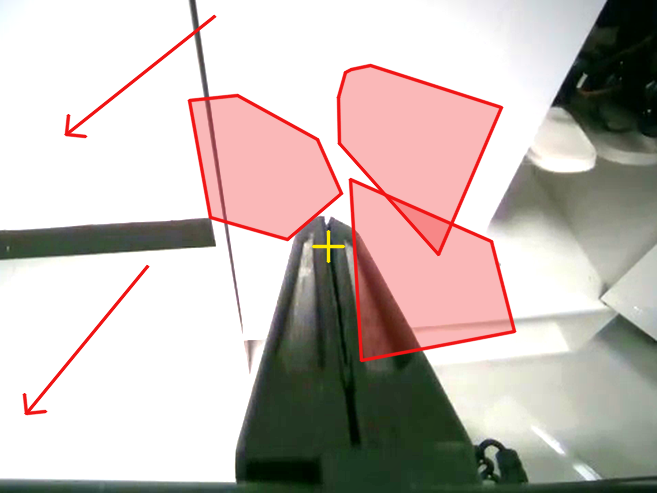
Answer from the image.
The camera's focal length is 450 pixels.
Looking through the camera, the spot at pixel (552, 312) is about 24.0 inches away.
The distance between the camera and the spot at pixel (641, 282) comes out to 23.6 inches.
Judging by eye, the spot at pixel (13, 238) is 27.7 inches from the camera.
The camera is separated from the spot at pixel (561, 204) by 28.2 inches.
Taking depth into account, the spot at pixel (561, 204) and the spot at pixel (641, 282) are 6.5 inches apart.
